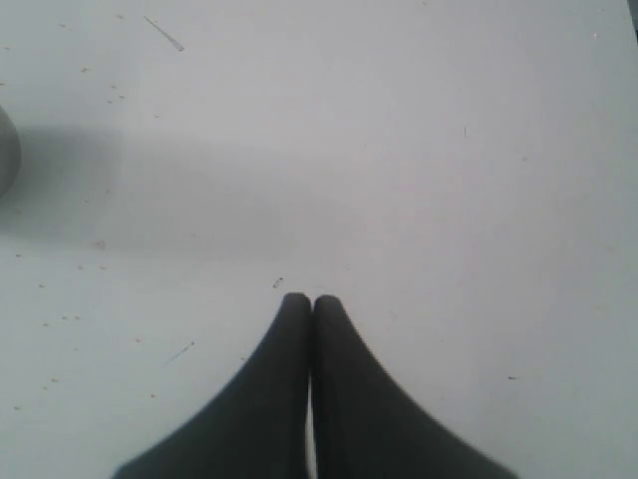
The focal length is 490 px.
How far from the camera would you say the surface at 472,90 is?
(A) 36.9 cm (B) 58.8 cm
A
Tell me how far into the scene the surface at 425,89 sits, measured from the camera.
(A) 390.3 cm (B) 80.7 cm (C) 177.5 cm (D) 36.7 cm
D
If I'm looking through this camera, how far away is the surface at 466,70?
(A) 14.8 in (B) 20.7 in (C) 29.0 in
A
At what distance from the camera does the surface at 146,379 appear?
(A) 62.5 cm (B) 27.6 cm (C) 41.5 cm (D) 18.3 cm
B
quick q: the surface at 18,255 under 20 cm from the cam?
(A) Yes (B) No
B
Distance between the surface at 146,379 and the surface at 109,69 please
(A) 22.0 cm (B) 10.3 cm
A
